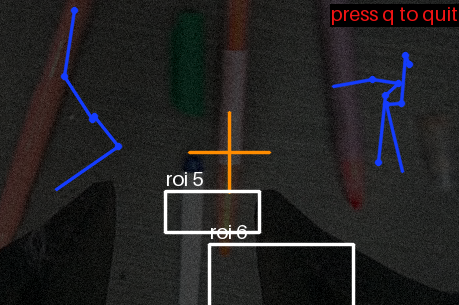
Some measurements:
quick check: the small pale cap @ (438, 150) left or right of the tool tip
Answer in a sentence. To bring the tool in line with the small pale cap @ (438, 150), nudge it right.
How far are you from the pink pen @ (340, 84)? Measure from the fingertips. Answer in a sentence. Measured from the fingertips, the pink pen @ (340, 84) is 0.097 meters away.
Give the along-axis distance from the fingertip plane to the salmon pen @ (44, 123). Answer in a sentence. Looking down the gripper's axis, the fingertips are behind the salmon pen @ (44, 123) by 0.057 meters.
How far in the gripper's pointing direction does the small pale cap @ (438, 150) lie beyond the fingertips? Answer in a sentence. The approach-axis offset between the TCP and the small pale cap @ (438, 150) is 0.055 meters.
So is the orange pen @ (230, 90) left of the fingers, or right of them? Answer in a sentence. Relative to the gripper, the orange pen @ (230, 90) is on the right.
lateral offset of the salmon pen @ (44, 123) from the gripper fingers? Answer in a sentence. To line the gripper up with the salmon pen @ (44, 123), it needs to move 0.057 meters to the left.
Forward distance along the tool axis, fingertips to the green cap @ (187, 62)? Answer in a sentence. The forward offset of the green cap @ (187, 62) from the gripper's fingertips along the tool axis is 0.072 meters.
